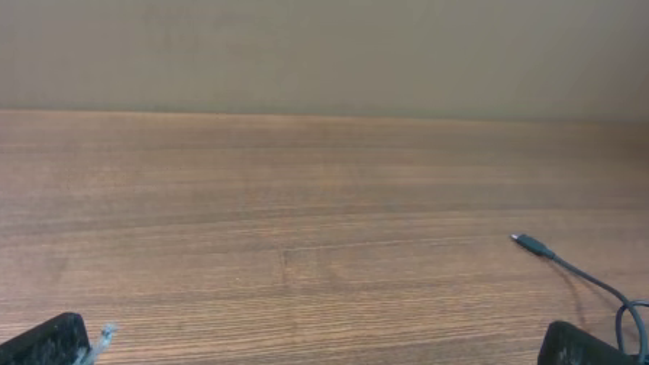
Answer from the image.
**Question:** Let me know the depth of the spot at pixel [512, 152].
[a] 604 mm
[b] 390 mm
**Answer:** [a]

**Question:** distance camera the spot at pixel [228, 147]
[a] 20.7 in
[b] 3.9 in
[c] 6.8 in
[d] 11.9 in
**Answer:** [a]

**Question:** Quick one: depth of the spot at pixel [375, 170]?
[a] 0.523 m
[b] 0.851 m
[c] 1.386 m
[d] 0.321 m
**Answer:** [a]

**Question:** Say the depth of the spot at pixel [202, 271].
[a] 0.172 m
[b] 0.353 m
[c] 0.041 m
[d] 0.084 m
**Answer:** [b]

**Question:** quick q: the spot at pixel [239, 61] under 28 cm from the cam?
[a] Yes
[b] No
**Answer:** [b]

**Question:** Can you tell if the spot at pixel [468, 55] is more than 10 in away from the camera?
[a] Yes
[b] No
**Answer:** [a]

